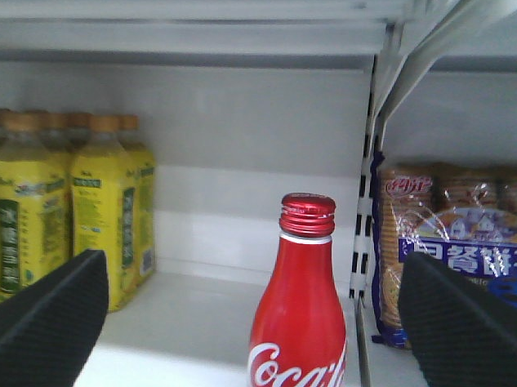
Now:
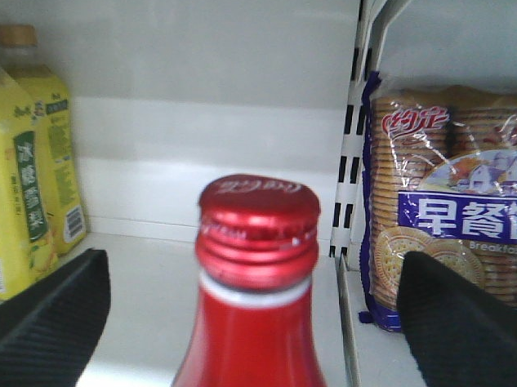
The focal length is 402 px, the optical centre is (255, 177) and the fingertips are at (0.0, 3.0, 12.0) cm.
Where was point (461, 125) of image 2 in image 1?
[442, 189]
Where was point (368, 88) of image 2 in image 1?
[375, 163]
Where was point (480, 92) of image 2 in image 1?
[456, 166]
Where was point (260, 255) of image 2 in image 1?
[309, 220]
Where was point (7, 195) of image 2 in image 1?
[114, 231]
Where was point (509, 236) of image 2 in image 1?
[483, 272]
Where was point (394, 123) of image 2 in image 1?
[394, 187]
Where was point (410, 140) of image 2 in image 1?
[406, 200]
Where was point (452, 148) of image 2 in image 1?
[436, 206]
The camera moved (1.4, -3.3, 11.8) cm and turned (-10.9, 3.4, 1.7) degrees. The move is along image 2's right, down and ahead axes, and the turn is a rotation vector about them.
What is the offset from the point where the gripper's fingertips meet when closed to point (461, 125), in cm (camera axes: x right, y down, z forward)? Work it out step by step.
In image 1: (442, 189)
Lens distortion: small
Corrected for the turn = (442, 189) rotated by (10.9, -3.4, -1.7) degrees = (415, 107)
Shift in x = 415 − 461 = -46 px
Pixels from centre = 415 − 255 = 160 px
Depth = (focal length × move right − pixels from centre × move ahead) ÷ shift = (402 × 1.4 − 160 × 11.8) ÷ (-46) = (562.8 − 1888) ÷ (-46) = -1325.2 ÷ (-46) = 28.8 cm
Right of the camera ≈ 14.5 cm
Down from the camera ≈ -3.7 cm
Offset = (right, down, depth) − fingertips = (14.5, -3.7, 28.8) − (0.0, 3.0, 12.0) = (14.5, -6.7, 16.8) cm
Would the fingertips close on that exact spot? no
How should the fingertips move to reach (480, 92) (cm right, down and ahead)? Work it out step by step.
In image 1: (456, 166)
Lens distortion: small
Corrected for the turn = (456, 166) rotated by (10.9, -3.4, -1.7) degrees = (430, 84)
Shift in x = 430 − 480 = -50 px
Pixels from centre = 430 − 255 = 175 px
Depth = (focal length × move right − pixels from centre × move ahead) ÷ shift = (402 × 1.4 − 175 × 11.8) ÷ (-50) = (562.8 − 2065) ÷ (-50) = -1502.2 ÷ (-50) = 30.0 cm
Right of the camera ≈ 16.6 cm
Down from the camera ≈ -6.3 cm
Offset = (right, down, depth) − fingertips = (16.6, -6.3, 30.0) − (0.0, 3.0, 12.0) = (16.6, -9.3, 18.0) cm
Would the fingertips close on that exact spot? no
